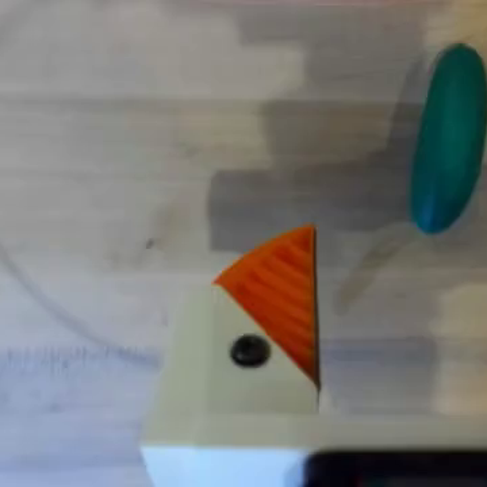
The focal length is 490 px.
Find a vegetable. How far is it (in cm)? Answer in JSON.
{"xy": [451, 135], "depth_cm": 22.6}
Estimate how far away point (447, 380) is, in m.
0.301
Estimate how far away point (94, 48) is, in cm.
23.9
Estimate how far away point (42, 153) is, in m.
0.248
